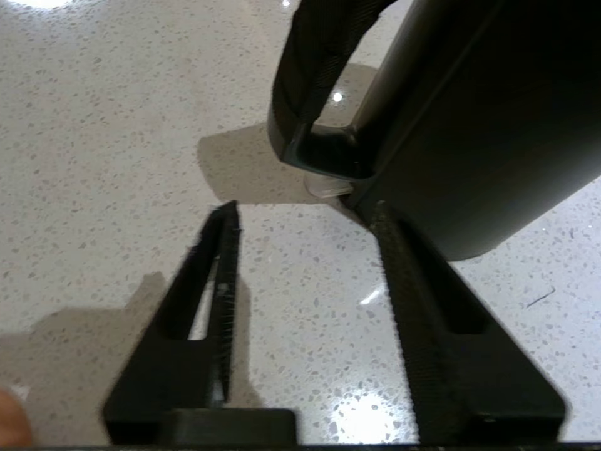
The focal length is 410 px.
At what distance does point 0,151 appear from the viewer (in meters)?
0.254

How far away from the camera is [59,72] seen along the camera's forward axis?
0.283m

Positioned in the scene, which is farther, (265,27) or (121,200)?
(265,27)

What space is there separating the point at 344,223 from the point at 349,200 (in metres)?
0.015

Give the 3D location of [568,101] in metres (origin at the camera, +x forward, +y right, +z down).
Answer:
(0.153, 0.096, -0.045)

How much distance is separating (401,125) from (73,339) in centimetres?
21.0

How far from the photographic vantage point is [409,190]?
0.750 ft

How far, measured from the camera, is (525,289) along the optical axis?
273mm

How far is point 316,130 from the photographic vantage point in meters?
0.214

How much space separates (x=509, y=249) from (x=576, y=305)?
0.053m

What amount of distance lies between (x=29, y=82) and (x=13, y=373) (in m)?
0.200

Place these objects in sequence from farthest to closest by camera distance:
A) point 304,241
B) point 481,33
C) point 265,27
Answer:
1. point 265,27
2. point 304,241
3. point 481,33

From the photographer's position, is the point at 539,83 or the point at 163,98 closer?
the point at 539,83

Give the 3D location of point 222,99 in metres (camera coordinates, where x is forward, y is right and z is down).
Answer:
(0.297, -0.058, -0.093)

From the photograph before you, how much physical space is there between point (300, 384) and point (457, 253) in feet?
0.428

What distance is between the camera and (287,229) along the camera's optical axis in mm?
265

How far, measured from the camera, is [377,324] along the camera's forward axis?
24.9cm

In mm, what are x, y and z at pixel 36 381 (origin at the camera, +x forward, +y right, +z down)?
(207, -143, 85)

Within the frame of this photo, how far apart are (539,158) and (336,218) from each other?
0.406 ft

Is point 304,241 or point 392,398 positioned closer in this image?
point 392,398

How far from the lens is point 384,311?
0.253 metres

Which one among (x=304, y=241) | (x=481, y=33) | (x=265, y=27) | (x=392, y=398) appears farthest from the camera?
(x=265, y=27)

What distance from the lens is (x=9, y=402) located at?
0.587 feet
